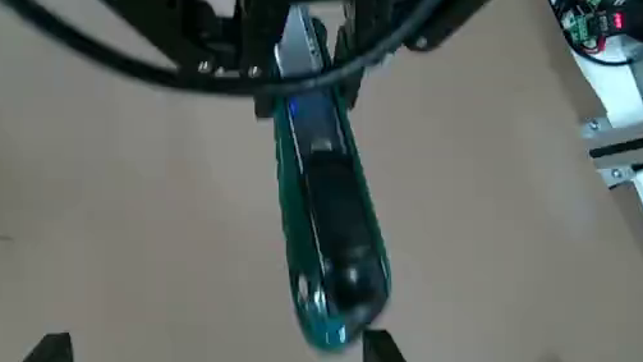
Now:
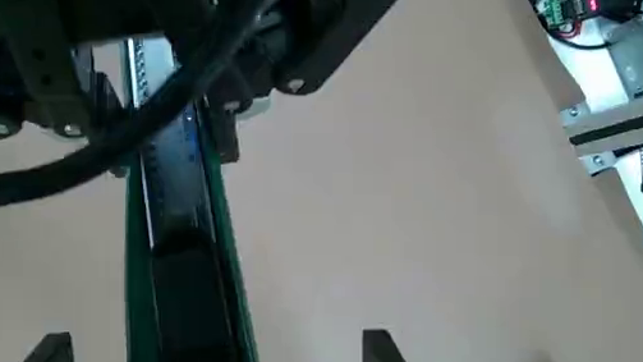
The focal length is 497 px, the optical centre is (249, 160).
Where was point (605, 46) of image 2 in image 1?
[627, 63]
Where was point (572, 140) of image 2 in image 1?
[591, 152]
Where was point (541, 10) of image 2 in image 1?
[566, 26]
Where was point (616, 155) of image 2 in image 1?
[635, 169]
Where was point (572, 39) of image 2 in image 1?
[595, 54]
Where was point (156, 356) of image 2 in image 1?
moved
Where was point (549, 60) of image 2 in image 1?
[572, 75]
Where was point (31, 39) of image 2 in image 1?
moved
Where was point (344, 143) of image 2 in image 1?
[371, 146]
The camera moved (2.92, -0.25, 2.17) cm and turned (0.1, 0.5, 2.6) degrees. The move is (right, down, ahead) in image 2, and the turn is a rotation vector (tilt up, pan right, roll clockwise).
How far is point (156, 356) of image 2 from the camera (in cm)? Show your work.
In image 1: it moved, so can't triangulate
Depth by eye ≈ 12.5 cm
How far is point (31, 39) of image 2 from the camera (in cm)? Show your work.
In image 1: it moved, so can't triangulate
Depth by eye ≈ 10.6 cm
